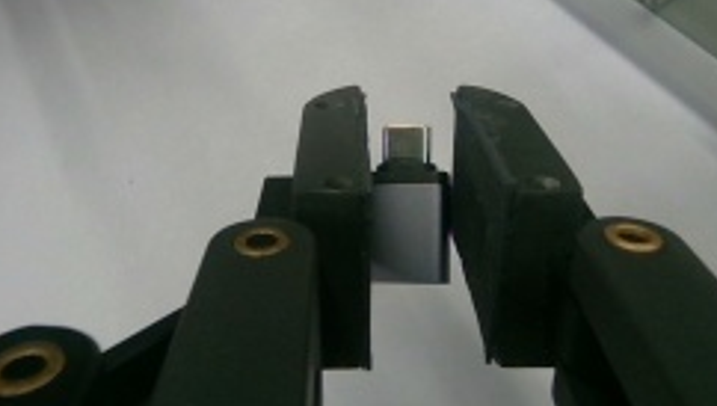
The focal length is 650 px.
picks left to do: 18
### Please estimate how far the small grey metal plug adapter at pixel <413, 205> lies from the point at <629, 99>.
About 86 mm

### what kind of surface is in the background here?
a plain, pale grey-white surface

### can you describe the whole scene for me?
two black gripper fingers reach in from the bottom of the view, with brass-coloured rings at their joints. between them is a small grey adapter with a metal connector pointing up. behind it all is a plain pale surface, with a darker strip in the top right corner.

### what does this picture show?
a black robotic gripper with a small grey usb-c style adapter between its fingers, over a pale surface.

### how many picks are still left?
18 picks

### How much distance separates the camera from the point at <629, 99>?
About 154 mm

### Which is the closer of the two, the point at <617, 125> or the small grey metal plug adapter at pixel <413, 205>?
The small grey metal plug adapter at pixel <413, 205>

